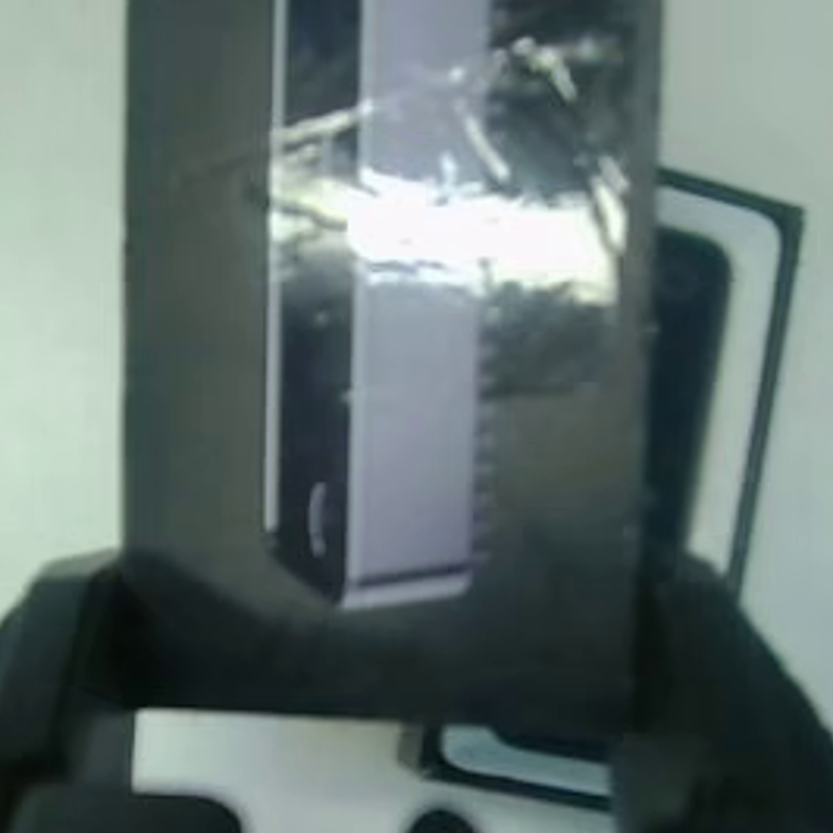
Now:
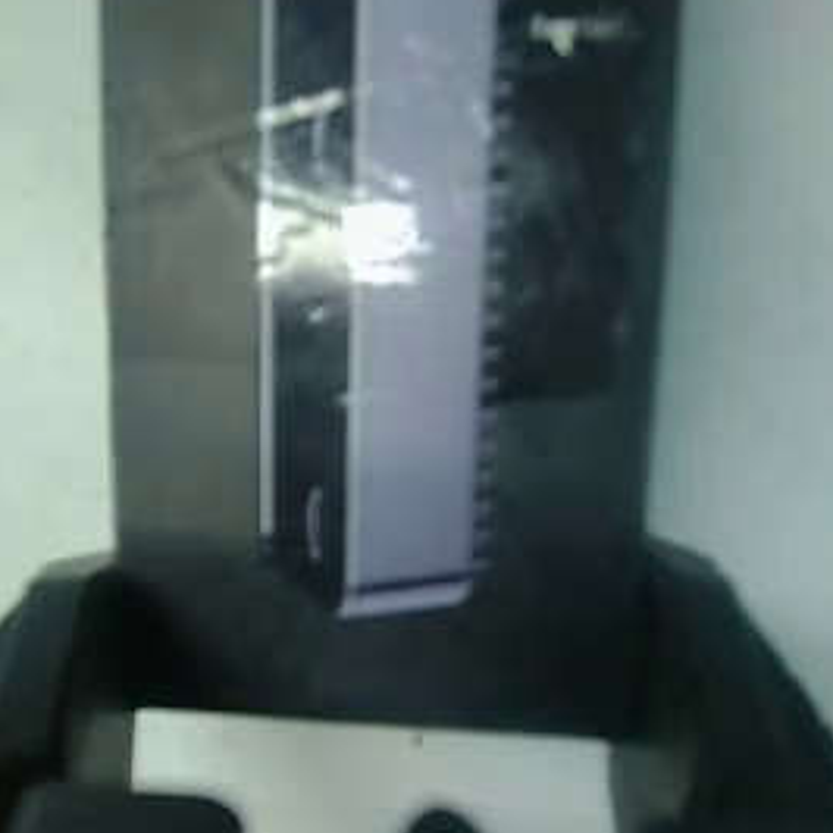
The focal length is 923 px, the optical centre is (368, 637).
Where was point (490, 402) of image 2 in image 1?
moved
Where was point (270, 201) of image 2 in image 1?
moved
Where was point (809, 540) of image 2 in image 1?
hidden
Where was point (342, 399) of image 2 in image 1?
moved
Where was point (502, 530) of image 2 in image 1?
moved
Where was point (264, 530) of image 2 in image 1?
moved
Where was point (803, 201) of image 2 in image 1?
out of view
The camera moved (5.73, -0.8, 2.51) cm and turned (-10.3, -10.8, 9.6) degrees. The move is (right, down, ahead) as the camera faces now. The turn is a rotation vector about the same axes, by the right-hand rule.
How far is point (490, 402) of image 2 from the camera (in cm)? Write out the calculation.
Match in image 1: it moved, so can't triangulate
Depth by eye: about 9.4 cm
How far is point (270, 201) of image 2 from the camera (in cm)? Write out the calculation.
Match in image 1: it moved, so can't triangulate
Depth by eye: about 9.3 cm
